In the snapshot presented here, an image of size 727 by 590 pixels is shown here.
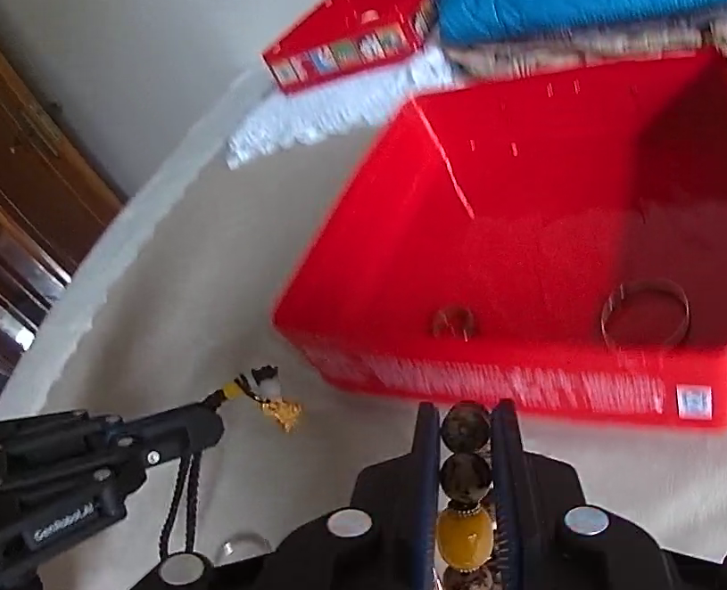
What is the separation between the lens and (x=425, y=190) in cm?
43.6

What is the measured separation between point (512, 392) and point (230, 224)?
42.1 centimetres

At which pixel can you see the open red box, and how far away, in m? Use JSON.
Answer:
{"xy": [527, 374], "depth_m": 0.229}

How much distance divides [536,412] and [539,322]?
6.3cm

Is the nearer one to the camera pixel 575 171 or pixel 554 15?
pixel 575 171

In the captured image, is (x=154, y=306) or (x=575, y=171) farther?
(x=154, y=306)

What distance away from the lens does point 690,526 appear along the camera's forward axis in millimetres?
187

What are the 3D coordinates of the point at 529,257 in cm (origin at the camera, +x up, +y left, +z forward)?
(2.4, -10.5, 33.6)

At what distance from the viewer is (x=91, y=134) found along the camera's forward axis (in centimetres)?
148.6

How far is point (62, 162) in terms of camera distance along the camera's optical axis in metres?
1.43

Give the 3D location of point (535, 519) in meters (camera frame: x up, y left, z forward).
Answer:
(-0.034, -0.025, 0.075)

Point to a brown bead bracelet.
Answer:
[467,472]

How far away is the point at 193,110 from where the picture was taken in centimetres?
121.6

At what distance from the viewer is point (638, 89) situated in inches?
12.74

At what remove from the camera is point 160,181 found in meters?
0.84

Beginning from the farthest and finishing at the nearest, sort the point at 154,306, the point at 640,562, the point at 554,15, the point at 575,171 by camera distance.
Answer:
the point at 154,306, the point at 554,15, the point at 575,171, the point at 640,562

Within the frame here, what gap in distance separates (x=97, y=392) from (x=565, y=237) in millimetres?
466

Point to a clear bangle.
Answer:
(646, 316)

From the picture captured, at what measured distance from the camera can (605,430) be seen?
0.781 feet

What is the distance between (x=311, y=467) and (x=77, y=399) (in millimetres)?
355
